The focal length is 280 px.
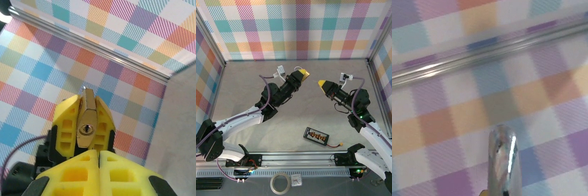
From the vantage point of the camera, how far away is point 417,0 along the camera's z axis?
597 mm

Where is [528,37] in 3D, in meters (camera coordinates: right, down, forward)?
(0.110, -0.172, 0.815)

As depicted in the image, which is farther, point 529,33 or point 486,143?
point 529,33

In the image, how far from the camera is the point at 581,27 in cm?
82.9

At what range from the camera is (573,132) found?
0.711m

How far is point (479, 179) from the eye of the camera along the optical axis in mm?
671

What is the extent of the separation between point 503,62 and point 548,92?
15.7cm

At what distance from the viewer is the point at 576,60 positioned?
0.805m

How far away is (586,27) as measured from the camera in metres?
0.833

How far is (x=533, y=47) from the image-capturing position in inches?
32.67

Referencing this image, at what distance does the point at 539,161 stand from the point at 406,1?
0.472m

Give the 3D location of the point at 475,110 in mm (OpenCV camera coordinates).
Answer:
(-40, 33, 753)

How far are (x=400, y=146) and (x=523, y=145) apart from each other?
31.7 centimetres

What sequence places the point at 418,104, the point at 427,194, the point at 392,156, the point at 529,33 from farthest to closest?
the point at 529,33, the point at 418,104, the point at 392,156, the point at 427,194

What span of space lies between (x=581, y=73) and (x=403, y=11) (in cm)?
48.9

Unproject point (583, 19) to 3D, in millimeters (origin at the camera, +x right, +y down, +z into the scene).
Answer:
(276, -231, 835)

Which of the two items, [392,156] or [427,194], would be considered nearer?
[427,194]

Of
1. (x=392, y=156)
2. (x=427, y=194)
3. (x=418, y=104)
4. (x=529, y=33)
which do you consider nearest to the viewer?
(x=427, y=194)

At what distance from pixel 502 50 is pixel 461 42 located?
0.121 meters

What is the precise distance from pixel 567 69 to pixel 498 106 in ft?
0.741

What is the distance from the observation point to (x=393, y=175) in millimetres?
684

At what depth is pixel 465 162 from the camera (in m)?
0.690

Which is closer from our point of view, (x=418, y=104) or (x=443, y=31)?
(x=443, y=31)
